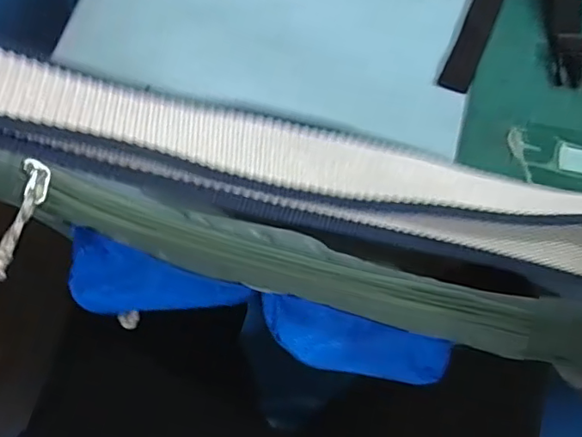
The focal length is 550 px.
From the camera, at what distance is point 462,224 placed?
246mm

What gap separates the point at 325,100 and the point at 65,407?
0.41 meters

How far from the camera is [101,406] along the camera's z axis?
1.873 ft

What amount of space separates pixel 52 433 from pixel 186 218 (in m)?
0.35

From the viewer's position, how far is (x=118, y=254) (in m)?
0.37

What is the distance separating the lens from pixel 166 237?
34.8cm

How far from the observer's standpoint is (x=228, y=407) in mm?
592

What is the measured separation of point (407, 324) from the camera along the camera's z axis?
0.39m

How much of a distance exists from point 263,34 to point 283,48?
21 mm

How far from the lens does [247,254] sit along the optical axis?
1.193ft

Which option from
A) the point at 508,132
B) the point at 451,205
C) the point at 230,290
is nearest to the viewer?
the point at 451,205

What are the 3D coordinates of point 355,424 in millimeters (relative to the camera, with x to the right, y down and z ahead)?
(66, 213, 558)

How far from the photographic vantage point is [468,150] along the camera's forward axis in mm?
424

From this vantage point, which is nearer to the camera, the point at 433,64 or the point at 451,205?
the point at 451,205

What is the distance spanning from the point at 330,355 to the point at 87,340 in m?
0.30

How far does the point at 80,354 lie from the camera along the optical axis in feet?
1.87

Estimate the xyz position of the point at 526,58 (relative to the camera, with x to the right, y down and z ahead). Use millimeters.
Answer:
(181, -121, 456)

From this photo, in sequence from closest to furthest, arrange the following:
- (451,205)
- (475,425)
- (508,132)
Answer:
(451,205)
(508,132)
(475,425)

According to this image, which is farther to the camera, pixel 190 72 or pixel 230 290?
pixel 190 72

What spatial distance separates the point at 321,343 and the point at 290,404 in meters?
0.21

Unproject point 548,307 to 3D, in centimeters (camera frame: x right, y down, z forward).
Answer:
(16.0, 5.7, 35.3)

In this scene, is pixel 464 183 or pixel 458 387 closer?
pixel 464 183

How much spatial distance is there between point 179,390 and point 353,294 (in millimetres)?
305
